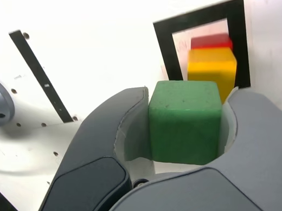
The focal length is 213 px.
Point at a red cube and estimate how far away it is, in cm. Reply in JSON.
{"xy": [211, 41], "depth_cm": 22.4}
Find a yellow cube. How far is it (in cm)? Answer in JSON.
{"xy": [212, 73], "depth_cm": 17.7}
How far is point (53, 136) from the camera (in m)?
0.370
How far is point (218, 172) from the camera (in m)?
0.061
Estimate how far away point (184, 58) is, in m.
0.258
